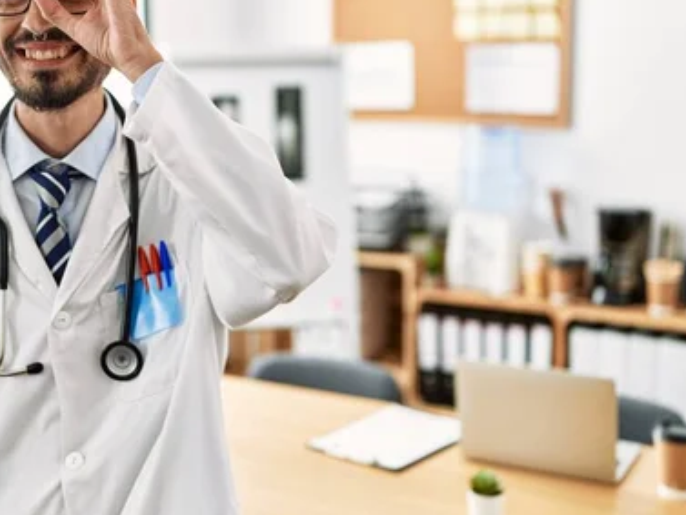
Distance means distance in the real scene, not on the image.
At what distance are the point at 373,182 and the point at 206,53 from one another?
3.36 feet

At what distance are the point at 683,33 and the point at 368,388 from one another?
1.84m

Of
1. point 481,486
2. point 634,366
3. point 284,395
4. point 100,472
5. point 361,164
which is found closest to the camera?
point 100,472

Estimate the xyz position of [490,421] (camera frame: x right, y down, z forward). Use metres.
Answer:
(0.32, 0.36, 2.24)

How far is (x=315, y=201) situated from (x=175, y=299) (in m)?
2.37

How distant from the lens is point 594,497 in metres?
2.10

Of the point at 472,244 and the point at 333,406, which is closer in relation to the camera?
the point at 333,406

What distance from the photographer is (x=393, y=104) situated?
4278 mm

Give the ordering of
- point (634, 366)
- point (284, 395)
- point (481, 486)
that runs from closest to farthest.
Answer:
point (481, 486) → point (284, 395) → point (634, 366)

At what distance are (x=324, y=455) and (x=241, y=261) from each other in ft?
4.14

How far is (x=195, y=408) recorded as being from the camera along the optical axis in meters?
1.31

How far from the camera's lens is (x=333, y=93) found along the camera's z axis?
3.69m

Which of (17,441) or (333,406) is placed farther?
(333,406)

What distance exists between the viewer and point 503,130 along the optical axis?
4.06 metres

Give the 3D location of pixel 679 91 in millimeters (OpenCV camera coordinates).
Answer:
(1224, -606, 3739)

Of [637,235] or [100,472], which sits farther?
[637,235]

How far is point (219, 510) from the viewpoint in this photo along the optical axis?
1344 mm

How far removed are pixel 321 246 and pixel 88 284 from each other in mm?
330

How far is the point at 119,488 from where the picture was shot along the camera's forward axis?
1.32 metres

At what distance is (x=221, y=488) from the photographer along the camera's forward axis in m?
1.35

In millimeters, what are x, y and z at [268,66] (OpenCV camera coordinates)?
(-274, -703, 3659)

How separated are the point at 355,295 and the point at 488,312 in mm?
564

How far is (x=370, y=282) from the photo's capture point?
13.9 feet
